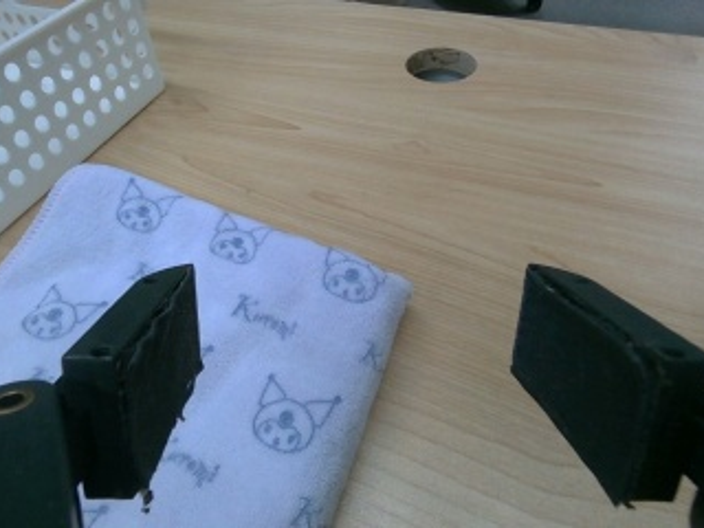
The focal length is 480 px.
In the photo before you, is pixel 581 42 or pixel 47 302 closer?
pixel 47 302

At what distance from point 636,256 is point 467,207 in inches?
3.09

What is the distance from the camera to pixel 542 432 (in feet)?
0.578

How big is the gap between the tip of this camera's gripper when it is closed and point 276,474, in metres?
0.071

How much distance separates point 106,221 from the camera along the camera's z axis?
0.204 meters

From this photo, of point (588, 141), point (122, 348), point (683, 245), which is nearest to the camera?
point (122, 348)

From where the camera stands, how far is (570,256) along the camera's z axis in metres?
0.228

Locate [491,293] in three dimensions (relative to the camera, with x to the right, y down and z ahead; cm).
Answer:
(6.1, 1.3, 21.5)

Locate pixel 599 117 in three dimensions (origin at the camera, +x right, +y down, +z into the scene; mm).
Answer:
(147, -87, 295)

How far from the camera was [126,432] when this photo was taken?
65 millimetres

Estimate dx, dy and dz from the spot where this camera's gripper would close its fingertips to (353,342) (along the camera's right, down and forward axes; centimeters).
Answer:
(0.0, 2.2, 6.0)

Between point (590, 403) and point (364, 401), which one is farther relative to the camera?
point (364, 401)

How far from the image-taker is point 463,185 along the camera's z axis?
26.2 centimetres

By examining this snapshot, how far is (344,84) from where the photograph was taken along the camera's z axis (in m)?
0.333

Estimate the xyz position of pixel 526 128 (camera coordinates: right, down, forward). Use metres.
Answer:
(0.103, -0.080, 0.291)

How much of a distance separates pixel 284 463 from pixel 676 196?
0.231 metres

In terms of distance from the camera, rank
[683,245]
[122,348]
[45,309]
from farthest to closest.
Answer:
[683,245] > [45,309] > [122,348]

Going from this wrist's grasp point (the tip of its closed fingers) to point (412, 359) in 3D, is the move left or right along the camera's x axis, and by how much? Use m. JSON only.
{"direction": "right", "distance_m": 0.024}

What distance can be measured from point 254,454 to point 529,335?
0.096 metres

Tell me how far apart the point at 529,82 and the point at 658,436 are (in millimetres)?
301

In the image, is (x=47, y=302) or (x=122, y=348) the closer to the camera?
(x=122, y=348)

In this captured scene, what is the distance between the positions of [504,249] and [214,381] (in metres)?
0.146

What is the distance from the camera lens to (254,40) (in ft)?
1.264

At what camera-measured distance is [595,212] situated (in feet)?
0.805

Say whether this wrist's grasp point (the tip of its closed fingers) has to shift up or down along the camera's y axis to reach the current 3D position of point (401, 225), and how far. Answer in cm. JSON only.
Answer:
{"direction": "up", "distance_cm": 2.6}

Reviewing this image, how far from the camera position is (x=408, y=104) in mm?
314

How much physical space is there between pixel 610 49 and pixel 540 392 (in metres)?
0.338
